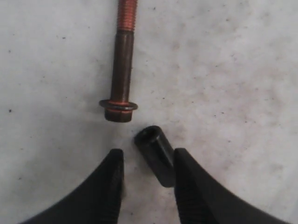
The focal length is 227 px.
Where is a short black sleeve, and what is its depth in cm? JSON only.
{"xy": [156, 154], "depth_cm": 12.3}
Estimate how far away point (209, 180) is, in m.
0.085
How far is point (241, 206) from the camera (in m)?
0.069
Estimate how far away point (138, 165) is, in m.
0.138
